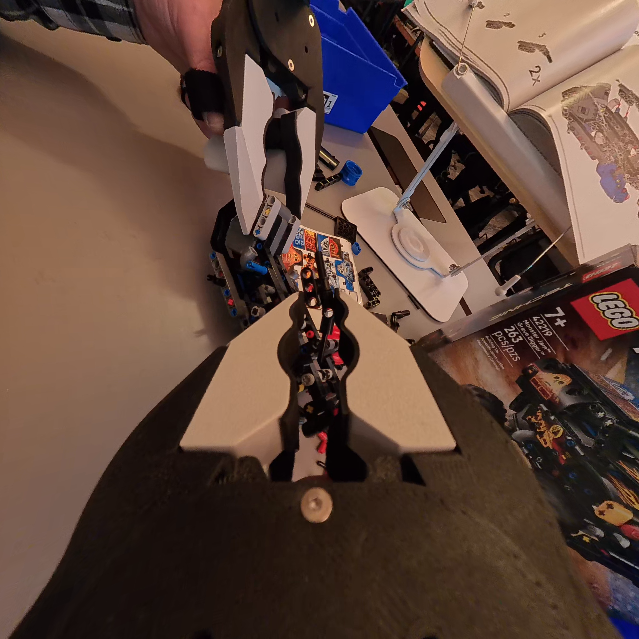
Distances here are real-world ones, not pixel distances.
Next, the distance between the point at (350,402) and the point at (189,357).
A string stretched from the point at (350,402) to the point at (189,357) would measure 15.9 centimeters.
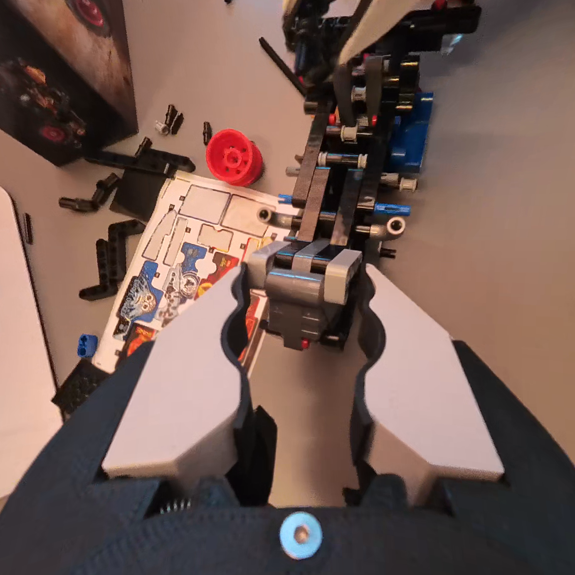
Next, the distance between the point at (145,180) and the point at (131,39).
A string stretched from the point at (145,180) to the point at (131,39) would measure 12.4 centimeters.
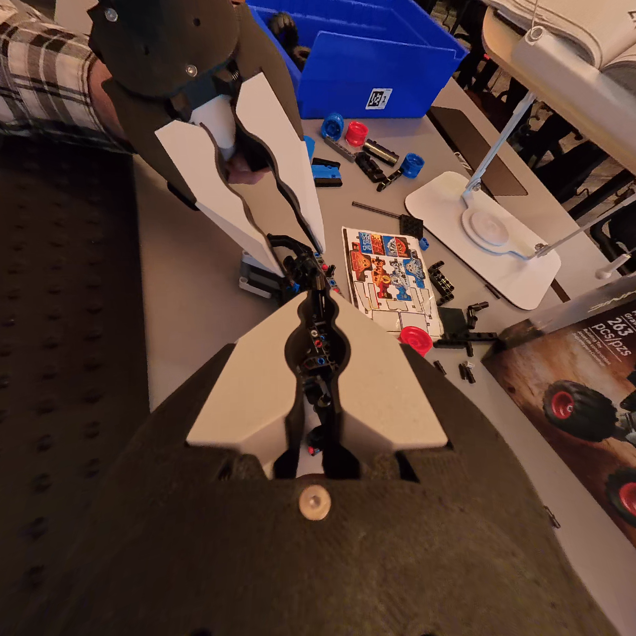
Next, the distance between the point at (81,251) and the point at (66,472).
A string stretched from the point at (81,251) to the point at (66,472) would measure 15.9 centimeters.
